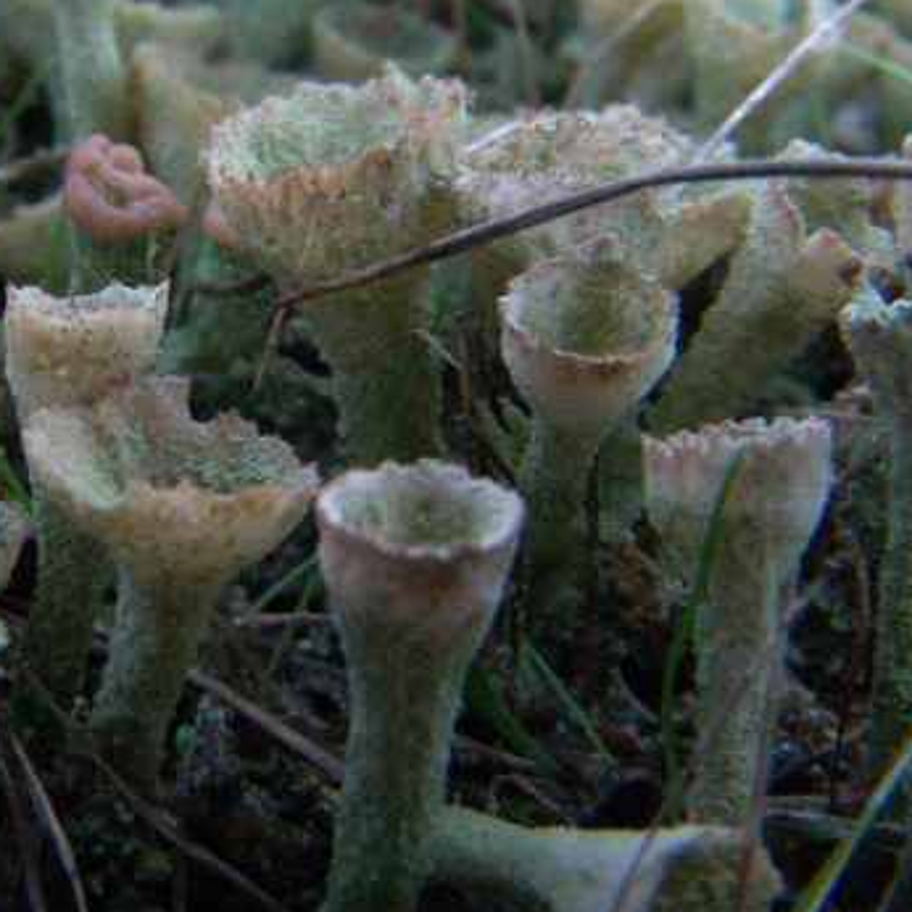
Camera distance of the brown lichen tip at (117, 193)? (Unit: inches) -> 3.3 inches or so.
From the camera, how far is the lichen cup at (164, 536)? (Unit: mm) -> 71 millimeters.
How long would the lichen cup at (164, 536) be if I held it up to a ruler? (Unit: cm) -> Around 1.3 centimeters long.
